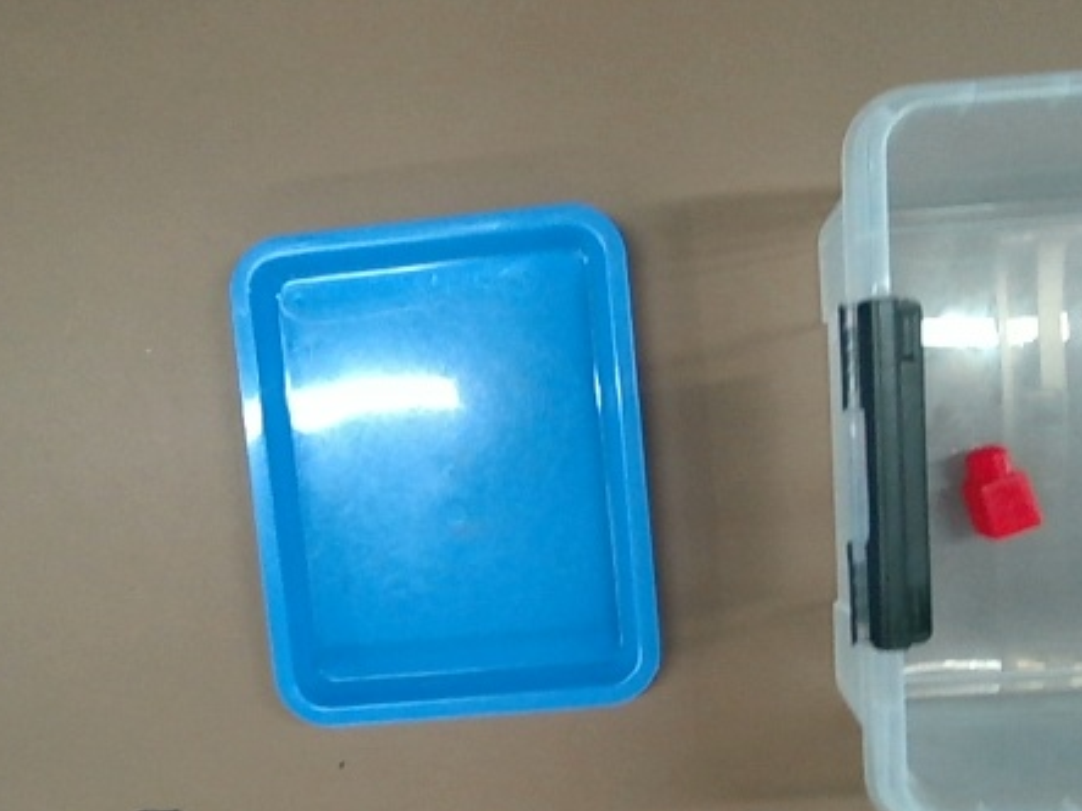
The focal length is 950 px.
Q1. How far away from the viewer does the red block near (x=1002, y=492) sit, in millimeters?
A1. Its depth is about 598 millimeters.

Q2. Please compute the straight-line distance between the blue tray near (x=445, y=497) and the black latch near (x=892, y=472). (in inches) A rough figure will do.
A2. About 12 inches, straight-line.

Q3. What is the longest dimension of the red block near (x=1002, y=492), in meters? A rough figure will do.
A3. Roughly 0.06 meters.

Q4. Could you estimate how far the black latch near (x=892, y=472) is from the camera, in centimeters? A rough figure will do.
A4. The depth is 48 centimeters.

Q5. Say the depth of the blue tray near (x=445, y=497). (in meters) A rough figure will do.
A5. Somewhere near 0.66 meters.

